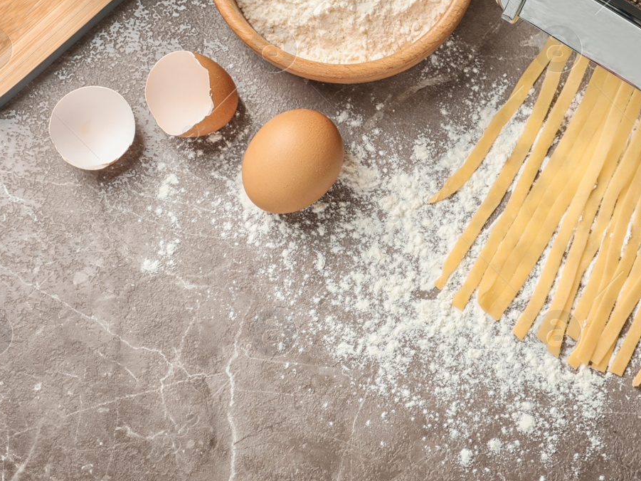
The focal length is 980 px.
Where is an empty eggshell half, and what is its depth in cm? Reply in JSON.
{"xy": [190, 94], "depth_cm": 50.5}
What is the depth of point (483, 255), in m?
0.520
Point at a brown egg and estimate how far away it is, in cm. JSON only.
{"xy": [292, 161], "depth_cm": 47.9}
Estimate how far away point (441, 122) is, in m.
0.527
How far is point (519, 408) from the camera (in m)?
0.519
